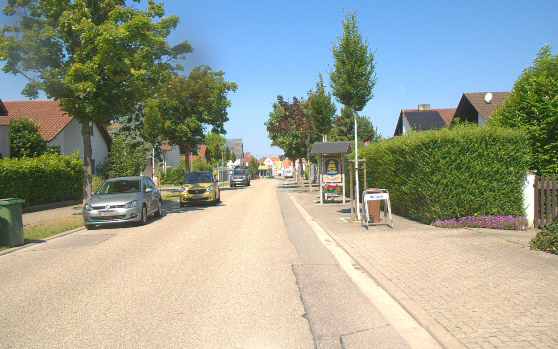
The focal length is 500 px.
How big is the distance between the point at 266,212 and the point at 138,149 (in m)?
27.3

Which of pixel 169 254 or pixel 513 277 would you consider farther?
pixel 169 254

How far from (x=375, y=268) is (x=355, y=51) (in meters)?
8.93

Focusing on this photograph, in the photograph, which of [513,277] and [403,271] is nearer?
[513,277]

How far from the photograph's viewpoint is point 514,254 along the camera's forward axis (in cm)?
839

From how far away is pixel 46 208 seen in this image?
2348 cm

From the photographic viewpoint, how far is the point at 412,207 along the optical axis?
14.6m

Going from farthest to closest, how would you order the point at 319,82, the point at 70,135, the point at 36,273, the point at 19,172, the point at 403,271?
1. the point at 70,135
2. the point at 319,82
3. the point at 19,172
4. the point at 36,273
5. the point at 403,271

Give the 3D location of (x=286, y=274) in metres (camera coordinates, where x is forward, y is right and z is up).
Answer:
(7.40, 0.12, -1.41)

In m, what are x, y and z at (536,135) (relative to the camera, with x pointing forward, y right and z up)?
(14.28, 7.42, 1.06)

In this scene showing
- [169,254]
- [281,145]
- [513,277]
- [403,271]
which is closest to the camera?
[513,277]

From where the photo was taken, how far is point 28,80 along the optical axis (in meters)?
15.7

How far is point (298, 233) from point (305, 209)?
25.3 feet

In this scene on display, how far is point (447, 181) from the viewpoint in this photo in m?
12.7

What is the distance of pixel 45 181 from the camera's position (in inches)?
914

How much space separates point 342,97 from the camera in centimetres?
1517

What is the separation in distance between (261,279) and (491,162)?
26.6 ft

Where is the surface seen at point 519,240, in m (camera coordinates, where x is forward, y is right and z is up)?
(9.93, 4.81, -1.25)

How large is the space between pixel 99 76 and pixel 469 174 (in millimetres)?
12952

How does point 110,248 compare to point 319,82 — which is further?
point 319,82

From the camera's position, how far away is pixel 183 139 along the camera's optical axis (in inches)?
1624

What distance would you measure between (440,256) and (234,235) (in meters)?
5.12

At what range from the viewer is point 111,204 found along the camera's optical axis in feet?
47.5
